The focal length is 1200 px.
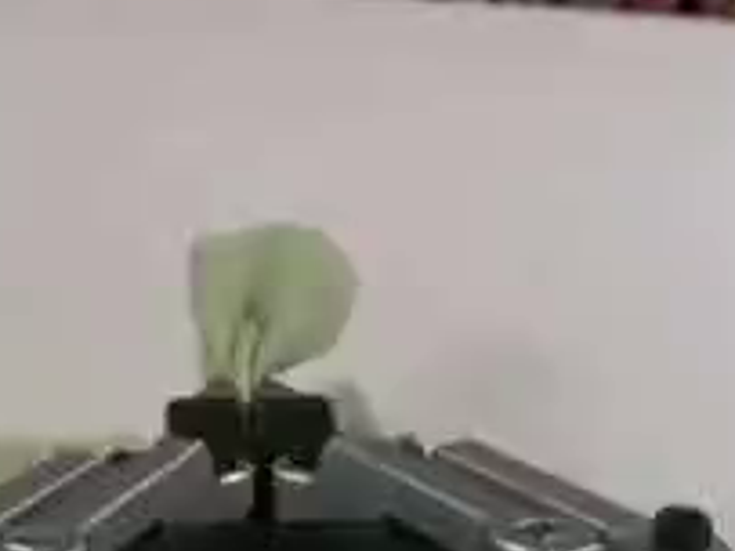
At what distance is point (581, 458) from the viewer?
33.1cm

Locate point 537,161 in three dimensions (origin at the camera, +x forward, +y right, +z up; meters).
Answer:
(0.453, 0.061, 0.043)

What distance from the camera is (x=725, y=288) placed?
1.324ft

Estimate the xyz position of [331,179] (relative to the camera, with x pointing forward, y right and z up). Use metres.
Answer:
(0.426, -0.014, 0.034)

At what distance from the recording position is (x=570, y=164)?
1.486ft

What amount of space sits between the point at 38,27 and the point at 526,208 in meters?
0.220

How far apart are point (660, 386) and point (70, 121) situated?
0.225 m

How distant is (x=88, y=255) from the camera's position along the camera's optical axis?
1.218 ft

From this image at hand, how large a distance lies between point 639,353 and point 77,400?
16.6cm

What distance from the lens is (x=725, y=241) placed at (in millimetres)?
425

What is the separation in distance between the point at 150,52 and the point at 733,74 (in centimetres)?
25.0

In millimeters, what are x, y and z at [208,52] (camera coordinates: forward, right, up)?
(492, -67, 93)

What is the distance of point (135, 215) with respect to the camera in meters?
0.391

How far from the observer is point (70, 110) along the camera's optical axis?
0.440 m

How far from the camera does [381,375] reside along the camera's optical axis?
0.347 meters

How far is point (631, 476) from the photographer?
32.9 cm
